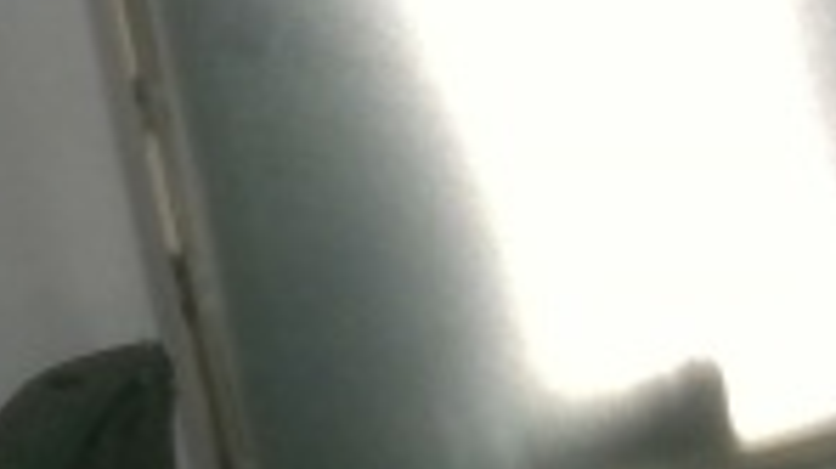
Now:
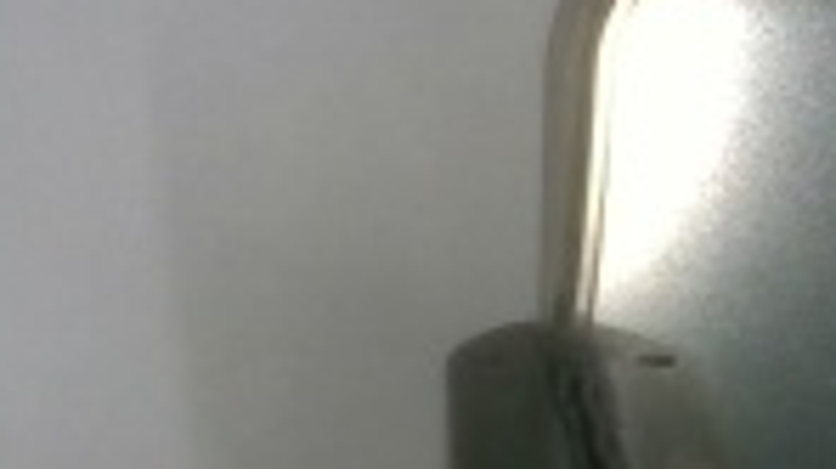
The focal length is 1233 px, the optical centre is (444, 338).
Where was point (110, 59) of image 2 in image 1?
out of view
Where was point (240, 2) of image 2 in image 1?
out of view
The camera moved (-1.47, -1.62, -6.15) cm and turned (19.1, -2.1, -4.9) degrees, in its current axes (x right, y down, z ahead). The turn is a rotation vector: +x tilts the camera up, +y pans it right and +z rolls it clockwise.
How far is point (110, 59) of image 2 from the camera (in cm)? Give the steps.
Same point in image 1: out of view, so can't triangulate
Estimated depth ≈ 20.5 cm
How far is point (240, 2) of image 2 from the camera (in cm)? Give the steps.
Same point in image 1: out of view, so can't triangulate
Estimated depth ≈ 21.1 cm
